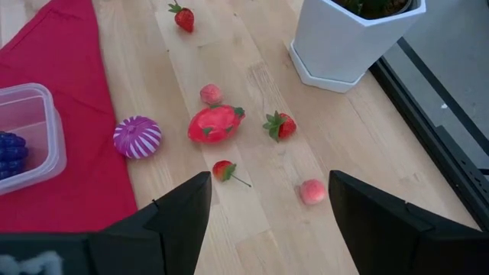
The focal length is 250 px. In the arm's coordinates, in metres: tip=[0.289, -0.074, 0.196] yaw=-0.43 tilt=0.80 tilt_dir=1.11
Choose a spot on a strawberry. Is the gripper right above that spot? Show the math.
Strawberry: pixel (280, 126)
Where the gripper would land: (247, 227)
Error right in the picture ≈ 0.042 m
Error up in the picture ≈ 0.124 m
Picture right, in the arm's axes = (cos(yaw), sin(yaw)) = (cos(-0.43), sin(-0.43)) = (0.909, -0.417)
Picture up, in the arm's axes = (-sin(yaw), cos(yaw)) = (0.417, 0.909)
Move = error right × picture right + error up × picture up = 0.042 × (0.909, -0.417) + 0.124 × (0.417, 0.909) = (0.090, 0.095) m
Target = tip + move = (0.289, -0.074) + (0.090, 0.095) = (0.379, 0.021) m
Length of the move = √(0.090² + 0.095²) = 0.131 m
Lined up (within 0.02 m)? 0.131 ≥ 0.02, so no
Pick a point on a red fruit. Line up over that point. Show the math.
Red fruit: pixel (215, 123)
Where the gripper would land: (247, 227)
Error right in the picture ≈ -0.043 m
Error up in the picture ≈ 0.117 m
Picture right, in the arm's axes = (cos(yaw), sin(yaw)) = (cos(-0.43), sin(-0.43)) = (0.909, -0.417)
Picture up, in the arm's axes = (-sin(yaw), cos(yaw)) = (0.417, 0.909)
Move = error right × picture right + error up × picture up = -0.043 × (0.909, -0.417) + 0.117 × (0.417, 0.909) = (0.010, 0.124) m
Target = tip + move = (0.289, -0.074) + (0.010, 0.124) = (0.299, 0.050) m
Length of the move = √(0.010² + 0.124²) = 0.124 m
Already lined up (within 0.02 m)? 0.124 ≥ 0.02, so no
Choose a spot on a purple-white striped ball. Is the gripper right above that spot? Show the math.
Purple-white striped ball: pixel (138, 132)
Where the gripper would land: (247, 227)
Error right in the picture ≈ -0.133 m
Error up in the picture ≈ 0.101 m
Picture right, in the arm's axes = (cos(yaw), sin(yaw)) = (cos(-0.43), sin(-0.43)) = (0.909, -0.417)
Picture up, in the arm's axes = (-sin(yaw), cos(yaw)) = (0.417, 0.909)
Move = error right × picture right + error up × picture up = -0.133 × (0.909, -0.417) + 0.101 × (0.417, 0.909) = (-0.079, 0.147) m
Target = tip + move = (0.289, -0.074) + (-0.079, 0.147) = (0.210, 0.073) m
Length of the move = √((-0.079)² + 0.147²) = 0.167 m
Lined up (within 0.02 m)? 0.167 ≥ 0.02, so no
